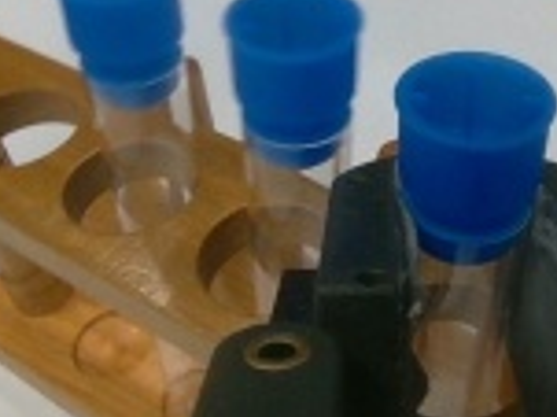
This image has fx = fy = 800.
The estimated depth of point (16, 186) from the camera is 14.0 centimetres.
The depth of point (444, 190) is 6.8 centimetres.
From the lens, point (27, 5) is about 35.0 centimetres away.
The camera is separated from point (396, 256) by 7.7 centimetres.
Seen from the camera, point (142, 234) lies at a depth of 12.9 centimetres.
